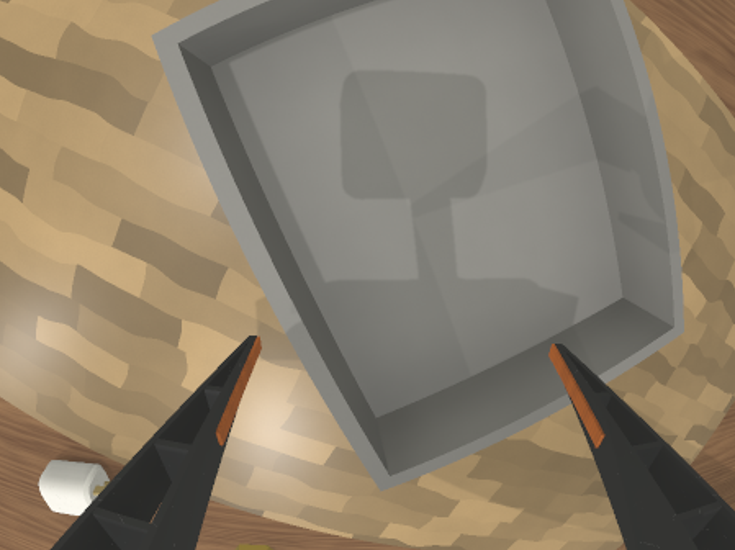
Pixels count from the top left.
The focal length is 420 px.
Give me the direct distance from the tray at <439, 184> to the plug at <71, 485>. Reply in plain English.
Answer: The estimated distance from the plug at <71, 485> to the tray at <439, 184> is 9.5 in.
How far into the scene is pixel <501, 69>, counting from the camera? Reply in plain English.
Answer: In camera coordinates, pixel <501, 69> has a depth of 6.0 in.
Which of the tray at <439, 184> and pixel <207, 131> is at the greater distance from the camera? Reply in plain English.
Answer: Ranking the tray at <439, 184> and pixel <207, 131> by depth, the farther comes out as the tray at <439, 184>.
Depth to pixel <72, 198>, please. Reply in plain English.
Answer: The scene depth at pixel <72, 198> is 5.9 in.
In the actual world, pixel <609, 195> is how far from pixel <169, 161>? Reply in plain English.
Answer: Measured in 3D, the distance from pixel <609, 195> to pixel <169, 161> is 7.6 in.
